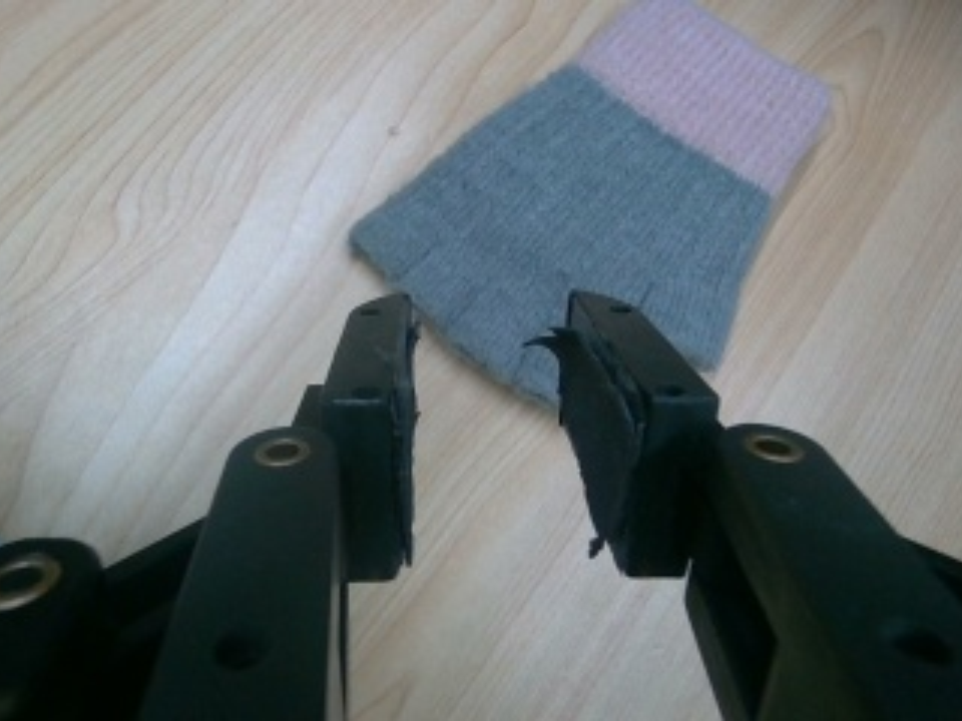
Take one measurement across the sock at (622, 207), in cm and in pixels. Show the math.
Real size ≈ 10.6 cm
Endpoints: (527, 91), (726, 332)
Size in pixels = √((726 - 527)² + (332 - 91)²) = 313 px
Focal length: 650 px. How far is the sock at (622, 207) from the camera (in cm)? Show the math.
Depth = focal length · real size / size in pixels = 650 · 10.6 / 313 = 22.0 cm
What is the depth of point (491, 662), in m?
0.173
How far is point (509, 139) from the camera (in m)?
0.219
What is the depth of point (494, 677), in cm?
17.2
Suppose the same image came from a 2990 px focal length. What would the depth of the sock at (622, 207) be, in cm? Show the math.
Depth = focal length · real size / size in pixels = 2990 · 10.6 / 313 = 101.3 cm
